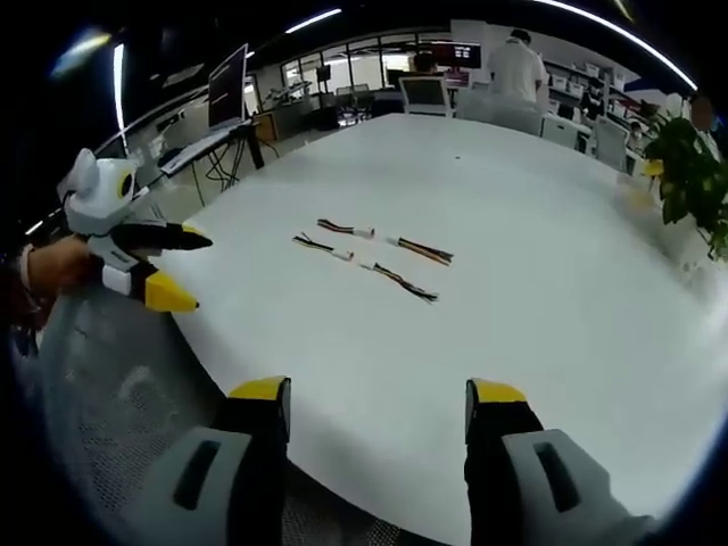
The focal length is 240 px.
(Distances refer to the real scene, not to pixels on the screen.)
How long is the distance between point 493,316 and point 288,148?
4244 millimetres

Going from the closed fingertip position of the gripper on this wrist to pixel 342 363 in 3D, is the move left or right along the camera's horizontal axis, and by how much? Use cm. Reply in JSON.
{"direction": "left", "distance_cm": 3.5}

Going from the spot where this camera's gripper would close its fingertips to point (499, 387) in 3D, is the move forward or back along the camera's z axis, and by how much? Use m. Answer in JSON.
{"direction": "back", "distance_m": 0.041}

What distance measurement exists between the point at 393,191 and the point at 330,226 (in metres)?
0.134

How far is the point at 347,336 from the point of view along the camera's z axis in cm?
21.0

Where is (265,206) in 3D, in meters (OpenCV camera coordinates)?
(-0.202, -0.137, 0.413)

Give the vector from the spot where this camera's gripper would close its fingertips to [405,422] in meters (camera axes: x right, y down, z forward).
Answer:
(0.013, 0.050, 0.025)

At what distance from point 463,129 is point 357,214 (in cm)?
69.6

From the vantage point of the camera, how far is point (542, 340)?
178 millimetres

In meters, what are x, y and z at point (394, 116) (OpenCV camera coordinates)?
(0.106, -0.771, 0.955)

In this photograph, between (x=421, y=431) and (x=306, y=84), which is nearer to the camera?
(x=421, y=431)

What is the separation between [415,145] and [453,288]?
1.671 feet

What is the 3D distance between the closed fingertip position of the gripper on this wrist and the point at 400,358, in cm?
6.4

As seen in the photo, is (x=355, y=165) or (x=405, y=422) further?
(x=355, y=165)

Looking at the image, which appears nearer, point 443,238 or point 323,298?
point 323,298

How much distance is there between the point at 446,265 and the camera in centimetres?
25.6

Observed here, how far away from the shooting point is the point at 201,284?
281mm

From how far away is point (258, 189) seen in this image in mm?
483

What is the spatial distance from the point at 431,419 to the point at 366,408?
0.162ft

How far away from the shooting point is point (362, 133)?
72.1cm

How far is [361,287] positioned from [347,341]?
0.064 meters

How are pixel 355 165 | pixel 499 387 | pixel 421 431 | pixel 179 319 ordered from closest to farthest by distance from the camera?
pixel 499 387 < pixel 421 431 < pixel 179 319 < pixel 355 165

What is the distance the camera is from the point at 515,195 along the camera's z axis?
0.358 m

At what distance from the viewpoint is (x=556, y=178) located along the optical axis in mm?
419

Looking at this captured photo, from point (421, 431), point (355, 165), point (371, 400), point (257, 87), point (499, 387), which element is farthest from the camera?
point (257, 87)

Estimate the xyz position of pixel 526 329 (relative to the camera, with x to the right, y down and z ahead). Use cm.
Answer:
(14.5, 4.8, 18.9)

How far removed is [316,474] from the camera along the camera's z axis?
128mm
